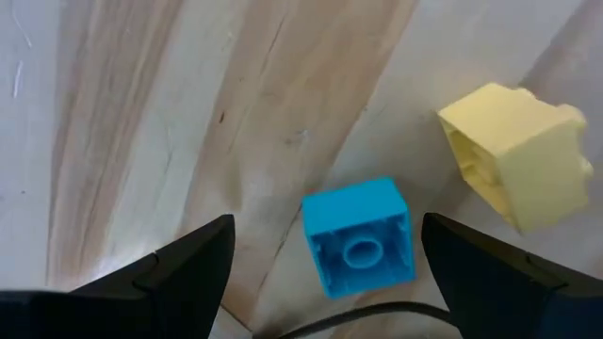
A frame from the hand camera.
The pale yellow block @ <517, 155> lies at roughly 74 mm from the camera.
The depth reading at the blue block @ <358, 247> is 99 mm.
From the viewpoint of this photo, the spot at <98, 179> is 102 mm away.
